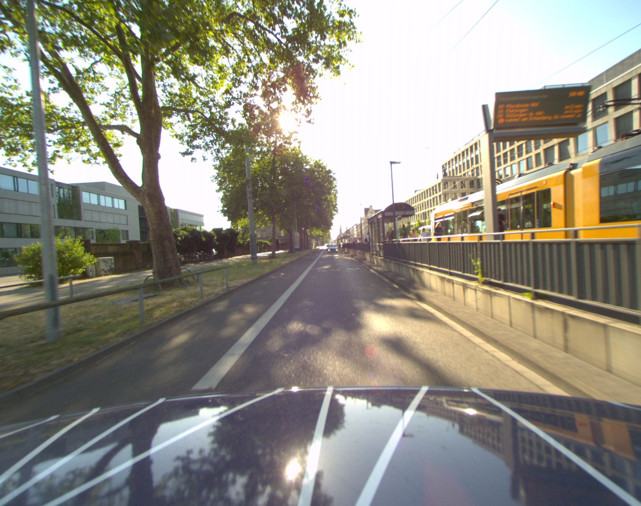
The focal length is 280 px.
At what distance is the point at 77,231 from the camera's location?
188ft

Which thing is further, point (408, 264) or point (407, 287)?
point (408, 264)

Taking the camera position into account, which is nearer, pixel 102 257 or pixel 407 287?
pixel 407 287

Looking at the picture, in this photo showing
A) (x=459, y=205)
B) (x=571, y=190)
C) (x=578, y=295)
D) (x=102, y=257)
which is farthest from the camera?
(x=102, y=257)

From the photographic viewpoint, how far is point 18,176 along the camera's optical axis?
47.1 meters

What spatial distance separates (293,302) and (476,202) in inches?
439

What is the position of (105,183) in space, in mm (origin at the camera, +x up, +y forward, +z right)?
(17249, 70914, -52839)

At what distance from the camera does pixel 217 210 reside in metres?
29.5

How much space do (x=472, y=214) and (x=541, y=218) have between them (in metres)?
5.21

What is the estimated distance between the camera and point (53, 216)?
172ft

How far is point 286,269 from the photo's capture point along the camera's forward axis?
59.7ft

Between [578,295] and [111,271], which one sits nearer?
[578,295]

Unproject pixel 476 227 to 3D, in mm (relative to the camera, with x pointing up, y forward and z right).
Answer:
(1378, 14655, 8402)

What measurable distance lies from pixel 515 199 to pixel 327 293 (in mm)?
8454

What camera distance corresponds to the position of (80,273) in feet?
53.8

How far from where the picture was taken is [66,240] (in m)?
16.3

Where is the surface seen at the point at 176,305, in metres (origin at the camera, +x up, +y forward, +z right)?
(-1.42, 7.78, -3.88)

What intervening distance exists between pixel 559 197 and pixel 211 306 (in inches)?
441

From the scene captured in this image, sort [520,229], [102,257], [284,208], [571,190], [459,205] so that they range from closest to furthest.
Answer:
[571,190], [520,229], [459,205], [102,257], [284,208]

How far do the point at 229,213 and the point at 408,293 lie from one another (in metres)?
22.6

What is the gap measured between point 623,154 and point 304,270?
1408 cm

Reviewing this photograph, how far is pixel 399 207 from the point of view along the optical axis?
1494cm

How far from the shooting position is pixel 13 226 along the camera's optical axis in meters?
46.2
